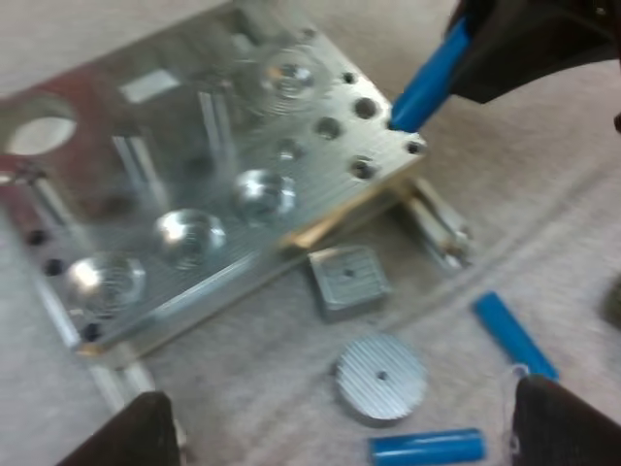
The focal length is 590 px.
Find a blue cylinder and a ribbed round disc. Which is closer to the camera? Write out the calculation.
Blue cylinder: pixel (495, 315), depth ≈ 37.9 cm
Ribbed round disc: pixel (380, 374), depth ≈ 34.2 cm
Comparison: 34.2 < 37.9
Answer: ribbed round disc
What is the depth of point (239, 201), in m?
0.357
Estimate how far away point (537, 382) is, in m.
0.094
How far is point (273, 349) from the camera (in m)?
0.374
